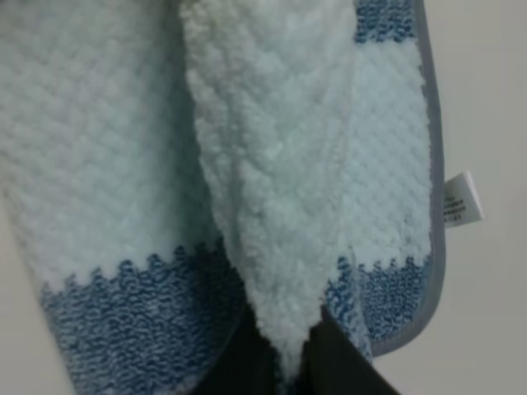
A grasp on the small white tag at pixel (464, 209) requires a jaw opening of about 1.4 centimetres.
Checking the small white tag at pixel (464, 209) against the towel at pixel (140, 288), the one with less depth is the towel.
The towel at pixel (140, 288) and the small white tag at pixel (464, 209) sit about 12.6 centimetres from each other.
